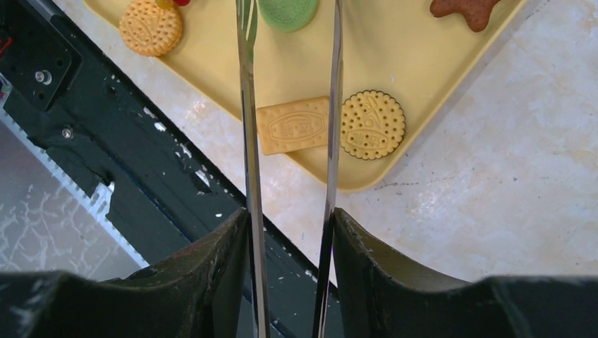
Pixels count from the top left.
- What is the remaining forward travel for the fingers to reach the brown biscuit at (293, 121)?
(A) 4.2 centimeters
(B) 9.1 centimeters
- B
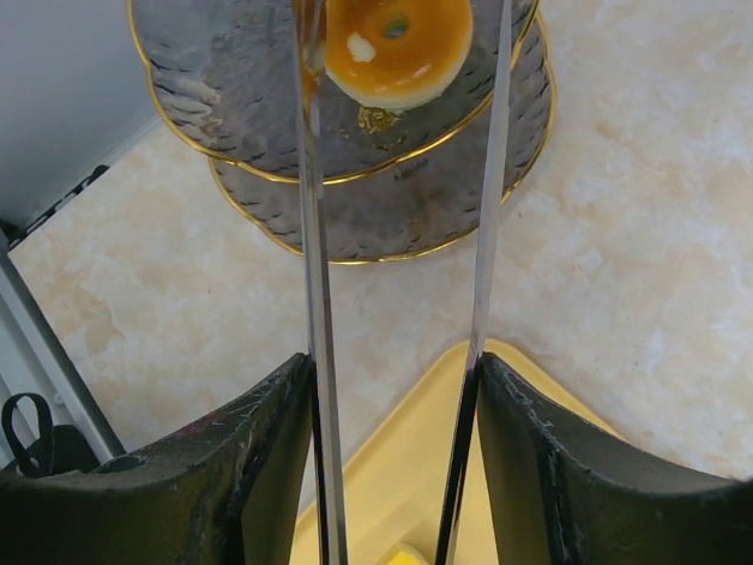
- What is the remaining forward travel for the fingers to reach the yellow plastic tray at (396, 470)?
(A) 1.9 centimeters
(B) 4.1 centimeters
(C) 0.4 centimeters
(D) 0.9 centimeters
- B
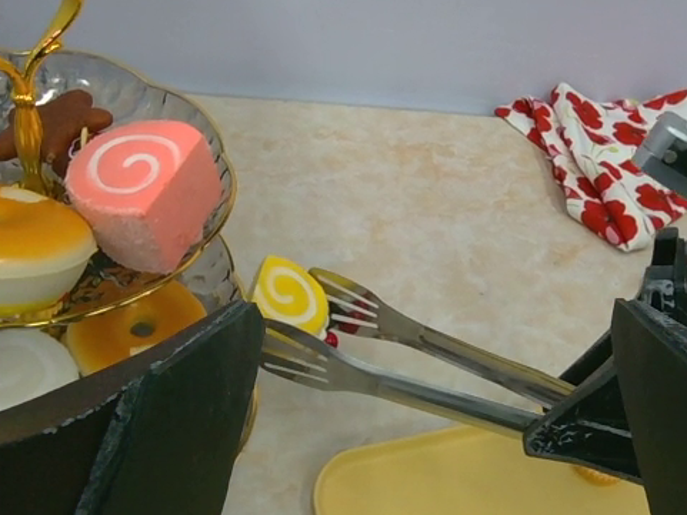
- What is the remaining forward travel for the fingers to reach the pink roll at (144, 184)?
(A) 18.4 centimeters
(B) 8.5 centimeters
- B
